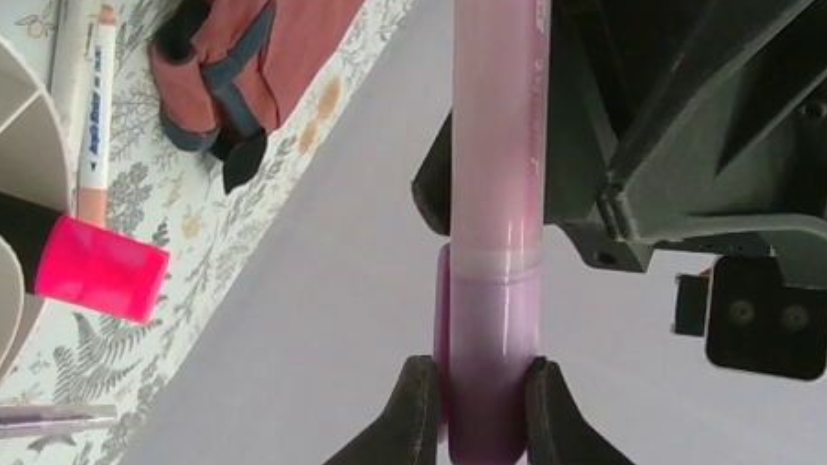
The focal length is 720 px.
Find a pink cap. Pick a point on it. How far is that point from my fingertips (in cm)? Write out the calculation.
Where the fingertips would meet: at (488, 375), depth ~ 14.9 cm
Pink cap: at (97, 270), depth ~ 21.8 cm
Ahead = object depth - fingertip depth = 21.8 - 14.9 = 6.9 cm
Right of the fingertips ~ -12.0 cm
Down from the fingertips ~ -2.3 cm
Total distance = sqrt(ahead**2 + right**2 + down**2) = sqrt(6.9**2 + (-12.0)**2 + (-2.3)**2) = 14.0 cm
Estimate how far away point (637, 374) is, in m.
0.636
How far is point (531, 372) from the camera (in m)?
0.132
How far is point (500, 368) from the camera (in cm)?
13.5
